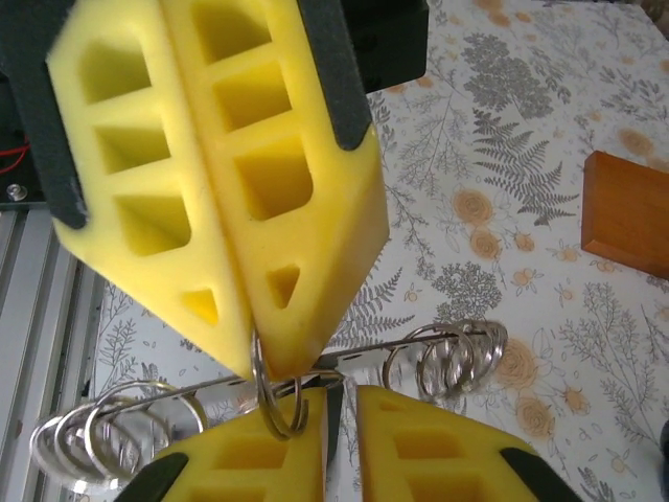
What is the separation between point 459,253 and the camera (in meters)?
0.363

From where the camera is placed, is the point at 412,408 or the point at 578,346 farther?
the point at 578,346

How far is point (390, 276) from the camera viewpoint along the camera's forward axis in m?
0.344

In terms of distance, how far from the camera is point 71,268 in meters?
0.319

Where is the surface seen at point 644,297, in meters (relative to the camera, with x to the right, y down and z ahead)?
(0.276, 0.042, 0.363)

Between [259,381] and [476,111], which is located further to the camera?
[476,111]

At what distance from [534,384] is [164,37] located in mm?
338

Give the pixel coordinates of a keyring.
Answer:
[271,411]

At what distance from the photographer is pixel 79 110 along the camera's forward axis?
0.061 metres

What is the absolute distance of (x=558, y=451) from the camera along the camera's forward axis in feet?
0.956

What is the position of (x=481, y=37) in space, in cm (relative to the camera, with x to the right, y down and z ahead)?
(18.7, -27.8, 52.7)

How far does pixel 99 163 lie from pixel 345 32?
1.62 inches

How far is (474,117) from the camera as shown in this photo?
45.1cm

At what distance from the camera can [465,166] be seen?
1.356 ft

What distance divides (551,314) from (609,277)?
0.077 meters

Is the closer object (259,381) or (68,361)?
(259,381)

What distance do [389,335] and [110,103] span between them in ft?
0.929

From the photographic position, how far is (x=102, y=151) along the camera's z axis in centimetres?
6.1
